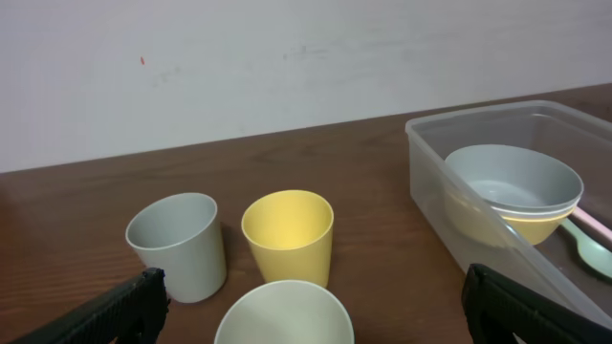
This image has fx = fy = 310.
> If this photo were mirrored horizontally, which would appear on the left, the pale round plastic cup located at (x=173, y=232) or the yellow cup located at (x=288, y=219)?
the yellow cup
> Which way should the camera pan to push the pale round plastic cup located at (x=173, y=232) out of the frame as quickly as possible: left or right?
right
